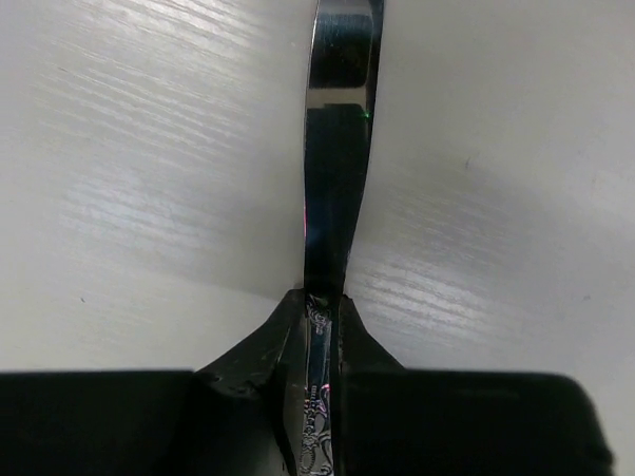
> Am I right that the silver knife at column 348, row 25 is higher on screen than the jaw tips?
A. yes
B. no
A. yes
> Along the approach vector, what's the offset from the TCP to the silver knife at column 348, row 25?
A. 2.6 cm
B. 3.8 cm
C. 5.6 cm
B. 3.8 cm
